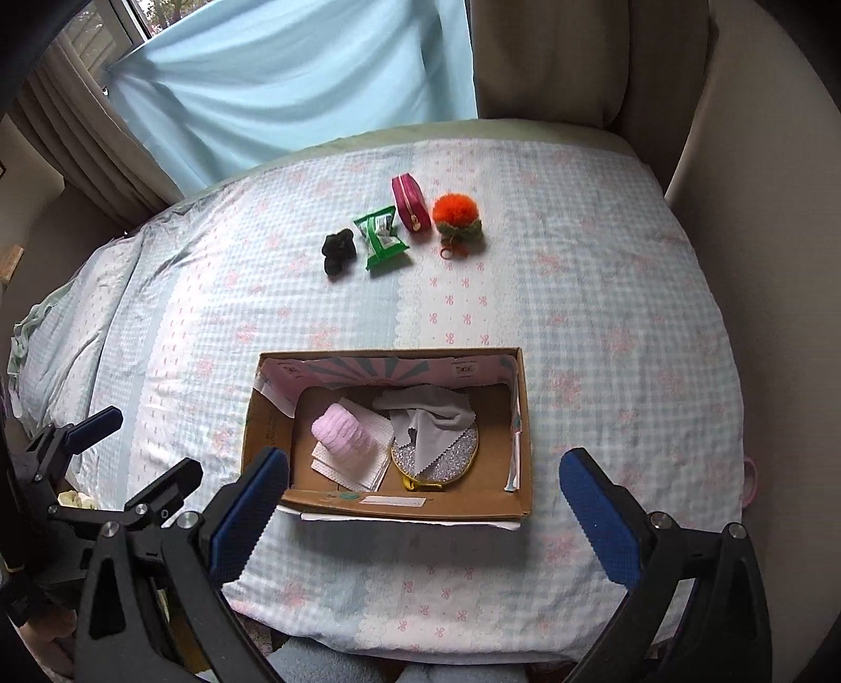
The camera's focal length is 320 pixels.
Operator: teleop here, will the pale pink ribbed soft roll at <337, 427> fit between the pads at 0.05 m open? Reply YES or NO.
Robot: NO
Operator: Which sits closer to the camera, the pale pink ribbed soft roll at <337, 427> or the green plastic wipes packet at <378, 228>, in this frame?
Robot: The pale pink ribbed soft roll
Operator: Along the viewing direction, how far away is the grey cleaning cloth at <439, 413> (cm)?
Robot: 37.6 cm
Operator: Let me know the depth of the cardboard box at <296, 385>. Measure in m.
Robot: 0.429 m
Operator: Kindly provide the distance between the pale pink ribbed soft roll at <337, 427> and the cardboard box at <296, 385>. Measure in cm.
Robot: 11.0 cm
